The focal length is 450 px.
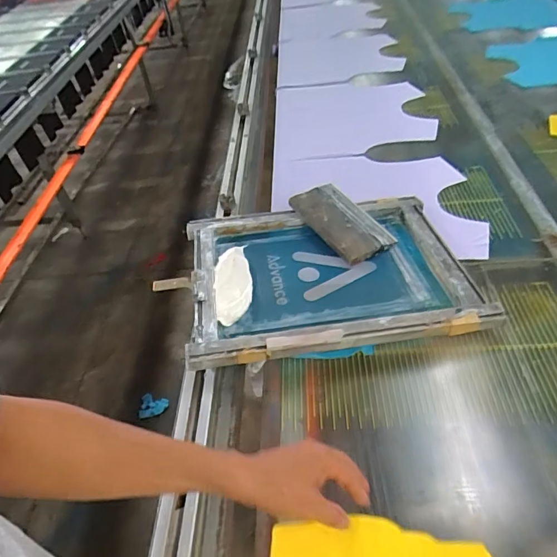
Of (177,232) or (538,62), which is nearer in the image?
(538,62)

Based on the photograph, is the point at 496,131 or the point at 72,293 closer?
the point at 496,131

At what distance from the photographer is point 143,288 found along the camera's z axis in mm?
1878

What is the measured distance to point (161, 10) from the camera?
7.769ft

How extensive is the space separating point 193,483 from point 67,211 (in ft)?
6.121

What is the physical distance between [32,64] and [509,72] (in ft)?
5.249

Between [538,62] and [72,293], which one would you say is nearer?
[538,62]

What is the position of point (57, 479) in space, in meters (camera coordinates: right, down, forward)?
(-0.197, 0.178, 0.397)

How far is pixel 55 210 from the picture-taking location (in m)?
2.011

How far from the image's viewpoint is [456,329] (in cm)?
71.9

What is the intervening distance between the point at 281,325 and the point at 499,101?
1.026m

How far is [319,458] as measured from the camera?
0.449m

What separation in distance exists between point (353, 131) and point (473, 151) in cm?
66.8

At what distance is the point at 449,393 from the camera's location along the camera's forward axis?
27.48 inches

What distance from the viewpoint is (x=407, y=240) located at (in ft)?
3.009

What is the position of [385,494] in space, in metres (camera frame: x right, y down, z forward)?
(0.146, 0.295, 0.611)

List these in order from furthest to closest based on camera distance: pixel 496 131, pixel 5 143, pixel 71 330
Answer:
pixel 71 330 → pixel 5 143 → pixel 496 131

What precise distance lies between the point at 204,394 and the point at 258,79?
1385 millimetres

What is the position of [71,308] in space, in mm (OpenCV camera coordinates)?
(-877, 128, 1890)

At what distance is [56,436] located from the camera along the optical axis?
40.3cm

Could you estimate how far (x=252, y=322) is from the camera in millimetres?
772

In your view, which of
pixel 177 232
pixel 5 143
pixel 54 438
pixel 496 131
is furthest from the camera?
pixel 177 232

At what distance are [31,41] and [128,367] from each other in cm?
129.3
